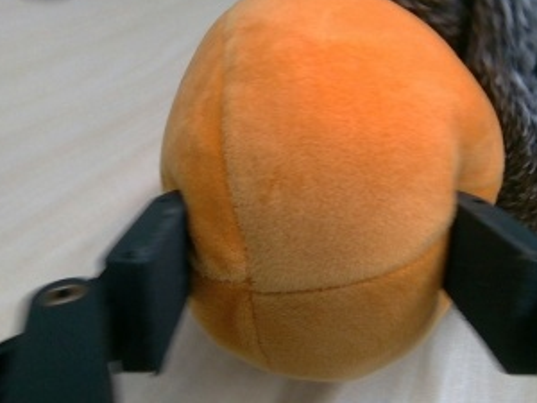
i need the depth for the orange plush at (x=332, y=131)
3 inches.
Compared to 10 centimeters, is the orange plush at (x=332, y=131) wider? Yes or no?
No.
